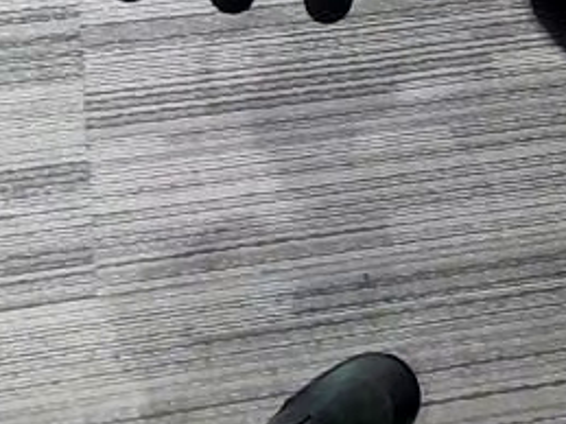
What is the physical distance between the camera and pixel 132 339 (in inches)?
21.52

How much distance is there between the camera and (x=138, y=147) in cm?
58.3

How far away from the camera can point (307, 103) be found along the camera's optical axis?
0.587m

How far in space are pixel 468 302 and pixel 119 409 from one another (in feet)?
0.921

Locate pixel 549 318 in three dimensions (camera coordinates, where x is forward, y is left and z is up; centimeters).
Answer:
(53.8, -21.1, -8.4)

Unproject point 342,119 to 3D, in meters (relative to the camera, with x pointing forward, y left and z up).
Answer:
(0.582, -0.051, 0.081)

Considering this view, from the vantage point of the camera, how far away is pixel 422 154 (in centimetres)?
57.2

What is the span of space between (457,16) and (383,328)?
0.288 metres

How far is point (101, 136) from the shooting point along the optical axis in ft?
1.923

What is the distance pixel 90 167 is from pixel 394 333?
285 mm

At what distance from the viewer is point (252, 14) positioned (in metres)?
0.609

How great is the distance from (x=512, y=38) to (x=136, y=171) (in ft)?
1.153

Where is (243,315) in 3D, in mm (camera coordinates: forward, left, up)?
(548, 31, -81)

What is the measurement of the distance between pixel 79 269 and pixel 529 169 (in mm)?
379

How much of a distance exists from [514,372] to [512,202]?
0.446ft

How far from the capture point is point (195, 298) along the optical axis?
55.2 centimetres

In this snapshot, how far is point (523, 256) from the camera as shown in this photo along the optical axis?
0.549m

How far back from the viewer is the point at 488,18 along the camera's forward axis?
599 millimetres
